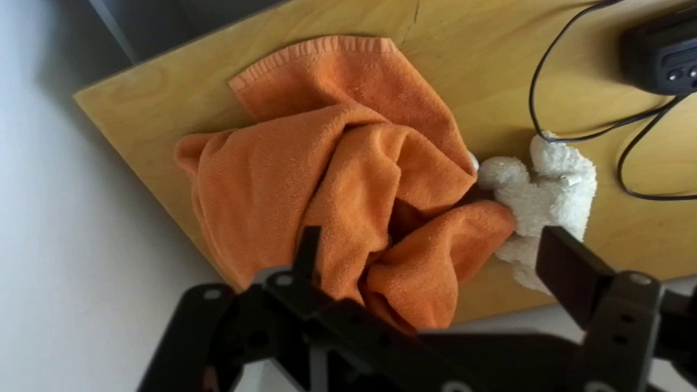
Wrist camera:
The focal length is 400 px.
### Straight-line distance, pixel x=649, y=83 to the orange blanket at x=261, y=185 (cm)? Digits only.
33.7

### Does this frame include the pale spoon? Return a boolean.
false

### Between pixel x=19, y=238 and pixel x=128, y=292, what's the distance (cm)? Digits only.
13.6

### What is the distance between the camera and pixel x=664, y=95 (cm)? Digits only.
33.9

